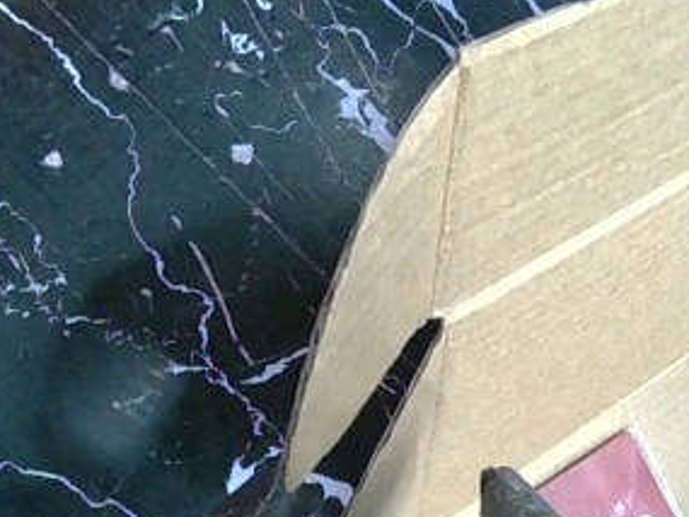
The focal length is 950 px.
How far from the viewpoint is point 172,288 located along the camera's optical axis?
0.250 metres

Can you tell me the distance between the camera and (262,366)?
255mm

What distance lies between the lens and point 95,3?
0.833 feet

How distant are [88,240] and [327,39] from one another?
8.8 centimetres

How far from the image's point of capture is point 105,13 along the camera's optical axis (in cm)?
25.4

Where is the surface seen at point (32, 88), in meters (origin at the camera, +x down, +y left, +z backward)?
(-0.042, 0.077, -0.245)

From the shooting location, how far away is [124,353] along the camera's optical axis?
0.243 m

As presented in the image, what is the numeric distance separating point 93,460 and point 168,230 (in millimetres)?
62

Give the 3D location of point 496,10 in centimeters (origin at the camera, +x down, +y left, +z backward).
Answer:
(-7.5, -4.7, -29.5)

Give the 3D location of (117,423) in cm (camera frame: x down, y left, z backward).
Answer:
(4.2, 5.8, -24.0)

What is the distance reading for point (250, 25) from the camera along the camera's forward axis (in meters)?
0.267

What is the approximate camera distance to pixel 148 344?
246 millimetres

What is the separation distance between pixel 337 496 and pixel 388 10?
0.140m

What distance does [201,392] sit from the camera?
0.249 m

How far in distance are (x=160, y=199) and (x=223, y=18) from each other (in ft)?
0.174

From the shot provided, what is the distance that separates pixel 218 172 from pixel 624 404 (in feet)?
0.463

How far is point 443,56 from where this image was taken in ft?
0.942
